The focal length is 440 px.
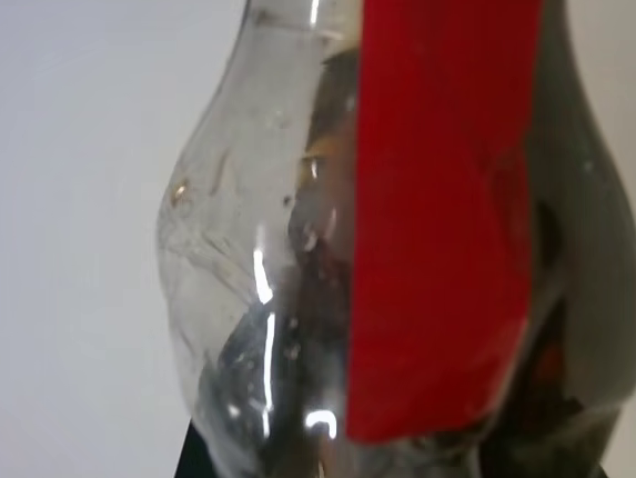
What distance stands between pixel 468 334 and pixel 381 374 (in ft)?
0.176

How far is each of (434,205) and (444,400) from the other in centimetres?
8.1

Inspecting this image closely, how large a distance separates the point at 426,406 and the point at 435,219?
8.6cm

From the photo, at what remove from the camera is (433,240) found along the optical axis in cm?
15.6

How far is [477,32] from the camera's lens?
16.0cm

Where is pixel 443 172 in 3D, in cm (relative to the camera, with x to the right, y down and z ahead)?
(4.6, -2.4, 16.0)

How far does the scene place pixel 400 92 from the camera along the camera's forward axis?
0.160m

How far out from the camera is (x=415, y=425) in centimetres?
6.8

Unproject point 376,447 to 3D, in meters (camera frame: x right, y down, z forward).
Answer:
(0.008, 0.030, 0.062)

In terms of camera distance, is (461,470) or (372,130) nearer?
(461,470)

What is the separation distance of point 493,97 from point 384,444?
0.470ft

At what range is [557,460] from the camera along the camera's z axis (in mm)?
64

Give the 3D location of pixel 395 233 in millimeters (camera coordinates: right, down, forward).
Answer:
(27, -2, 154)

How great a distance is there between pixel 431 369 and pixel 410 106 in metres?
0.093

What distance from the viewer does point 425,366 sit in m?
0.142

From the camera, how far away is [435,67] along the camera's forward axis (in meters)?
0.159

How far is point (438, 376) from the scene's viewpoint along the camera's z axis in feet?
0.459

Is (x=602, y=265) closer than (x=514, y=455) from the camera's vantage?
No

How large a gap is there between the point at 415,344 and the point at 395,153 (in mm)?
67

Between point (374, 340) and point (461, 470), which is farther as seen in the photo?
point (374, 340)

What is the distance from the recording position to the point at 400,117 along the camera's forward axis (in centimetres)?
16.0

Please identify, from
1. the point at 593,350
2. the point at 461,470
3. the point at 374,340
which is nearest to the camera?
the point at 461,470

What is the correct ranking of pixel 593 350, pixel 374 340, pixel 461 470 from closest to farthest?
pixel 461 470, pixel 374 340, pixel 593 350
